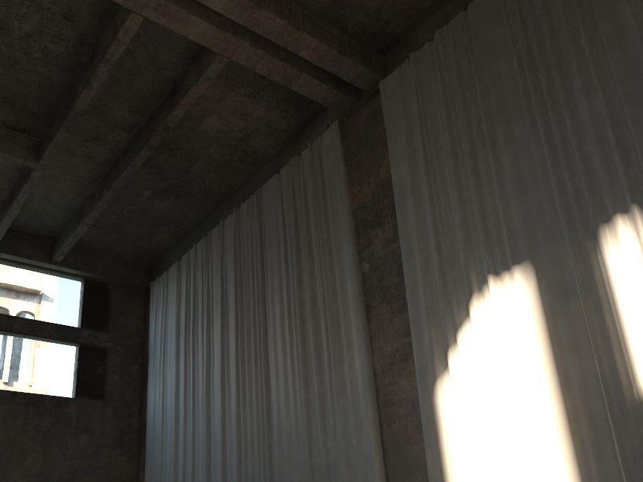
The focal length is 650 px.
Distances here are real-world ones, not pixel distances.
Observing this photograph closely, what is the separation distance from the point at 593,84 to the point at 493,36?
6.54 ft

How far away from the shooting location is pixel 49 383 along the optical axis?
40.3 meters

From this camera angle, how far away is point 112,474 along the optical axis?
1489 cm

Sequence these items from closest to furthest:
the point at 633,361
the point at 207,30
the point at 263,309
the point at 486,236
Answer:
the point at 633,361 → the point at 486,236 → the point at 207,30 → the point at 263,309

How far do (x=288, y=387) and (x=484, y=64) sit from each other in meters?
5.95

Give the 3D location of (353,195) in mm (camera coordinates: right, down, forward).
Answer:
(555, -767, 11304)

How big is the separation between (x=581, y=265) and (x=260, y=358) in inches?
255

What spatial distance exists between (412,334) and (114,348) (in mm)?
9884

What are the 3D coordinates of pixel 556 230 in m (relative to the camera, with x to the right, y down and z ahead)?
(2.75, -0.11, 7.66)

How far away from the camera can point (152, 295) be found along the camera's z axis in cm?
1679

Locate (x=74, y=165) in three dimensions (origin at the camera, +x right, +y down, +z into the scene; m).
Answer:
(-5.04, -1.51, 13.74)

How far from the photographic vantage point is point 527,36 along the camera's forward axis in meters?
8.94

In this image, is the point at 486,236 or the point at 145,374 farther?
the point at 145,374

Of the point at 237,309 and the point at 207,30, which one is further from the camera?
the point at 237,309

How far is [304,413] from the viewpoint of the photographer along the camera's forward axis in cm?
1043

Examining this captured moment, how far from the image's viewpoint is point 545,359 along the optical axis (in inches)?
286

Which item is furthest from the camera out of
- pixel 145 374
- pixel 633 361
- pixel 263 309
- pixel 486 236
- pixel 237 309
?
pixel 145 374

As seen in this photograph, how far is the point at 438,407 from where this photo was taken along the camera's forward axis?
325 inches

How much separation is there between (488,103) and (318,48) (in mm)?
3034

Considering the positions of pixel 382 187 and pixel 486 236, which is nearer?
pixel 486 236

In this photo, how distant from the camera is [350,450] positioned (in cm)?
947

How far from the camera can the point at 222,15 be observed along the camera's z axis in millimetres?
10452

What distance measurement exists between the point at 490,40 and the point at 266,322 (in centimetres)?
617
